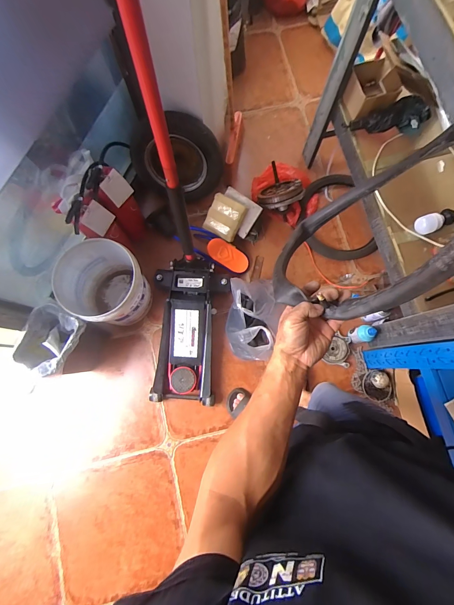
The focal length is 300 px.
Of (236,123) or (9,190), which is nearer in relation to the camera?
(9,190)

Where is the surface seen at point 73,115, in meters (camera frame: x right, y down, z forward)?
(-0.683, -0.832, 1.339)

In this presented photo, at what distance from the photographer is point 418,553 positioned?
0.211 metres

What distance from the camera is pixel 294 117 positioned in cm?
151.7

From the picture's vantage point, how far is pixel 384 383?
122.1cm

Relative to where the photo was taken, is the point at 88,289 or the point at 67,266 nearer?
the point at 67,266

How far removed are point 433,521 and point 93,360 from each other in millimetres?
1234

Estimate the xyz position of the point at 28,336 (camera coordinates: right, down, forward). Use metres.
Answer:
(-0.680, 0.117, 1.030)

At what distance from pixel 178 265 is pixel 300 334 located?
95.0 centimetres

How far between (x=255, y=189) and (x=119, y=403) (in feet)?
4.461

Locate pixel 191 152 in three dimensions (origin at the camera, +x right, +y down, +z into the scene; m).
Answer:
(-0.157, -0.654, 1.313)

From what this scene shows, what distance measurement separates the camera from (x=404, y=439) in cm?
44.3

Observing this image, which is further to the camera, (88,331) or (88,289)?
(88,289)

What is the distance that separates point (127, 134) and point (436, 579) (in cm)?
153.6

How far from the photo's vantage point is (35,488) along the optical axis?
114.6 cm

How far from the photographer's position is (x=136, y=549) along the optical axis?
3.635ft

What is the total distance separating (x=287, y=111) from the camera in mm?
1523

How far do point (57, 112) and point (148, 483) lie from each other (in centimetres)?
156.0

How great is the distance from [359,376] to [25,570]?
1.449 m

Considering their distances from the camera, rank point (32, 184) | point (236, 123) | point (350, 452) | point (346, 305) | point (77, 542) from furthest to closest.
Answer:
point (236, 123), point (77, 542), point (32, 184), point (346, 305), point (350, 452)

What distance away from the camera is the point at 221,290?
1294 mm

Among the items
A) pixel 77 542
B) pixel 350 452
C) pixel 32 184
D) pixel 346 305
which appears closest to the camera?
pixel 350 452

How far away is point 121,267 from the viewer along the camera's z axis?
138.1 centimetres
